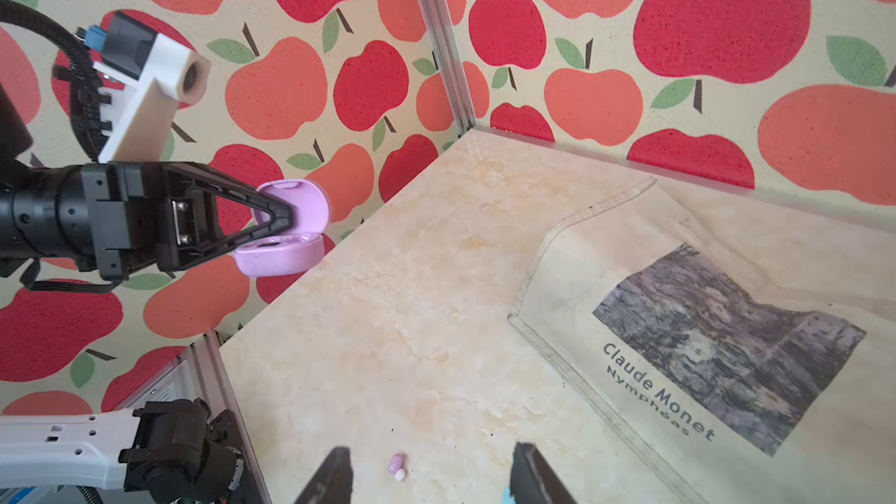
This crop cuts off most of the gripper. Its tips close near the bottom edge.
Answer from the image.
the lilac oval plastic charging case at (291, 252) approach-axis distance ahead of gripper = 135 mm
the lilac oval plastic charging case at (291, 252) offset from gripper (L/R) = left by 85 mm
